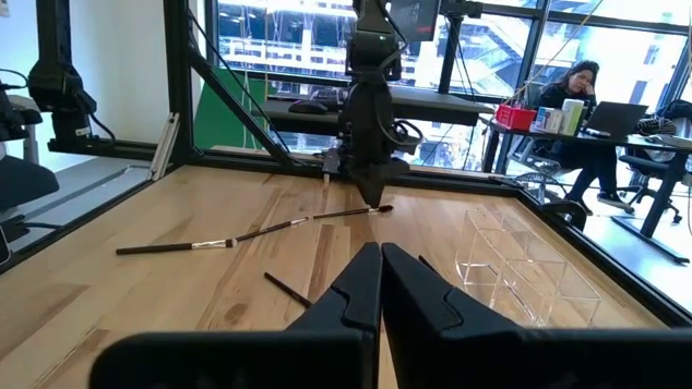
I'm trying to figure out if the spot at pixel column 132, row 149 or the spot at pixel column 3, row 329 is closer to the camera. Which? The spot at pixel column 3, row 329.
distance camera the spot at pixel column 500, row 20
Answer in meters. 3.19 m.
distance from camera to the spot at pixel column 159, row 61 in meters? 2.99 m.
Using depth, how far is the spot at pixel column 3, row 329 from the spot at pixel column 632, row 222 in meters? 3.82 m.
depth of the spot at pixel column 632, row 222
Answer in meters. 2.95 m.
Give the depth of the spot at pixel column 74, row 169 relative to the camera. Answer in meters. 2.50 m.
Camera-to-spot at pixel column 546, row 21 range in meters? 3.17 m.
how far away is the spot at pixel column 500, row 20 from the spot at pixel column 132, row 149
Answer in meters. 3.43 m.
